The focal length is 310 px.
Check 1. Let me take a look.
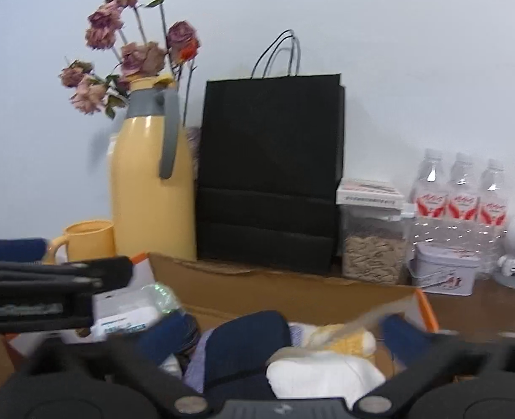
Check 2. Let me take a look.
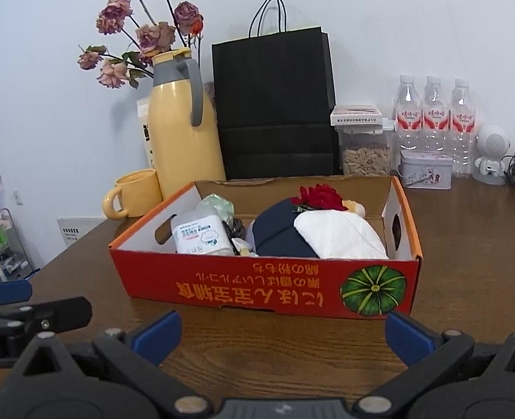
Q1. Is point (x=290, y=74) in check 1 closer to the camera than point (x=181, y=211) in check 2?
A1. nope

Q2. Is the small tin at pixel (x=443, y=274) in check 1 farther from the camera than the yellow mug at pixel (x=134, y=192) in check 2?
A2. nope

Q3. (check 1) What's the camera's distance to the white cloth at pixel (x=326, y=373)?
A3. 15.8 cm

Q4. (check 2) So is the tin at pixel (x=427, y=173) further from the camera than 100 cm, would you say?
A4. nope

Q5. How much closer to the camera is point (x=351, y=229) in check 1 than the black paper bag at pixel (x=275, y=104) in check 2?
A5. 15.4 cm

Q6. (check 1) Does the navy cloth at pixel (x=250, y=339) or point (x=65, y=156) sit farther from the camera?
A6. point (x=65, y=156)

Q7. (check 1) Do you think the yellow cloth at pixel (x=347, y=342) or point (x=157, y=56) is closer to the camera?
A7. the yellow cloth at pixel (x=347, y=342)

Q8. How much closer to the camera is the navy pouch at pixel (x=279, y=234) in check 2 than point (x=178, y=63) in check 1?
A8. 7.3 cm

